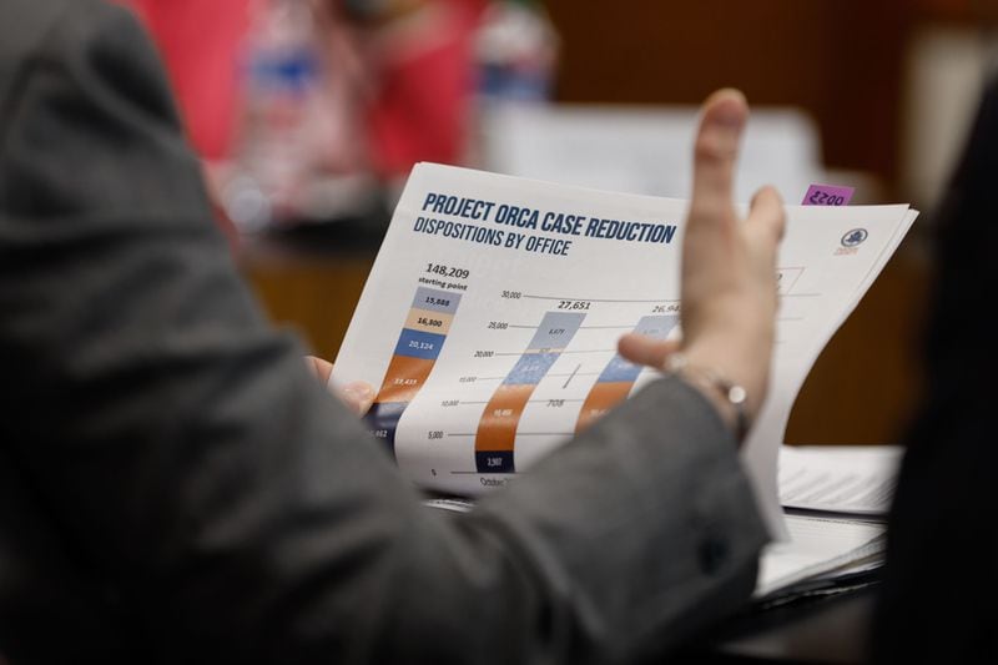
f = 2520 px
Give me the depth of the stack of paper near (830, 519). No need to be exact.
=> 1181 millimetres
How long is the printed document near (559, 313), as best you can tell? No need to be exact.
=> 254 millimetres
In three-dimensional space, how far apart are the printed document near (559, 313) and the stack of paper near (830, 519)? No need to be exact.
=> 162 millimetres
